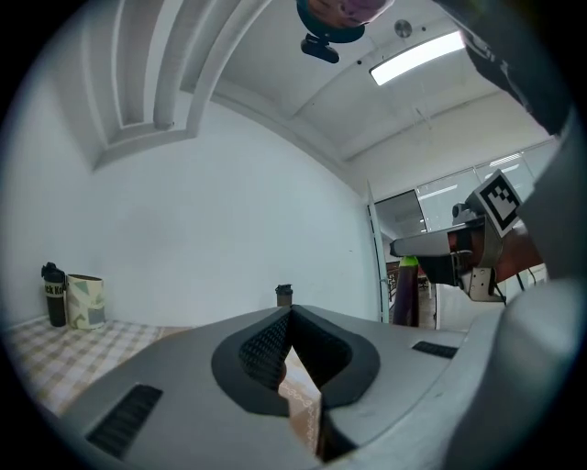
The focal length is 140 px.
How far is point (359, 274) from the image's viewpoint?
1502mm

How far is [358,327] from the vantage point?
62mm

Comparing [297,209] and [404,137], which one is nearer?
[297,209]

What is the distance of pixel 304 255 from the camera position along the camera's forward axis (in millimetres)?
1016

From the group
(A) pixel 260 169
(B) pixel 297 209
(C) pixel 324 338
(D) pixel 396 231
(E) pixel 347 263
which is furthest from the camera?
(D) pixel 396 231

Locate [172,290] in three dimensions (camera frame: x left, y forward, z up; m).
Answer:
(0.528, 0.470, -0.245)

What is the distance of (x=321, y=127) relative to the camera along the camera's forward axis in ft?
6.871

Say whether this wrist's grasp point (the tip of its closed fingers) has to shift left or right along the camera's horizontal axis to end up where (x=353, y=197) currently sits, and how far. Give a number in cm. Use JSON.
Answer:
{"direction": "right", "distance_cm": 87.7}

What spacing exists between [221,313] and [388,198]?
10.475 ft

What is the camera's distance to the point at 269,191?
3.089ft

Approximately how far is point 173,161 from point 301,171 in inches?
39.85

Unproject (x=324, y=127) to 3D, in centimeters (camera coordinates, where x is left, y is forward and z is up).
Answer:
(-56.2, 209.9, 194.8)

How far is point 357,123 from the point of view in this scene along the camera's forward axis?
1980 mm

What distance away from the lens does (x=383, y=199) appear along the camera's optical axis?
8.243 ft

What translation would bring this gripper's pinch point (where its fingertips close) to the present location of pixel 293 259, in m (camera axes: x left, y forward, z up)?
(0.008, 0.832, -0.116)

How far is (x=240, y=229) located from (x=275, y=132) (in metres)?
1.035

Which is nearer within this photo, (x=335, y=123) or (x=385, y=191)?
(x=335, y=123)

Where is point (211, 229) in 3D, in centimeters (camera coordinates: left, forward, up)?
(41.6, 64.6, 2.9)

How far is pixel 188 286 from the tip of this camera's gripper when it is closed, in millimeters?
658

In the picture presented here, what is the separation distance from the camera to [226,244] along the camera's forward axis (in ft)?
2.232

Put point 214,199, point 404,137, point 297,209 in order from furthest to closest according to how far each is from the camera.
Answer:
point 404,137 > point 297,209 > point 214,199

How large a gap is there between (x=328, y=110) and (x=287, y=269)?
2.530m

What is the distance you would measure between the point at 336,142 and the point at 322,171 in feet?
5.073

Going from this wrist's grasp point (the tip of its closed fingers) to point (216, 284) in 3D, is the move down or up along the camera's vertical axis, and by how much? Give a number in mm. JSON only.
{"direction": "down", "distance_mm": 188}

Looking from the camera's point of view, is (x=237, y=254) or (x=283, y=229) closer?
(x=237, y=254)

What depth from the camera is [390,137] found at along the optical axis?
2199 millimetres

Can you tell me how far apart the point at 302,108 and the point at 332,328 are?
8.865 ft
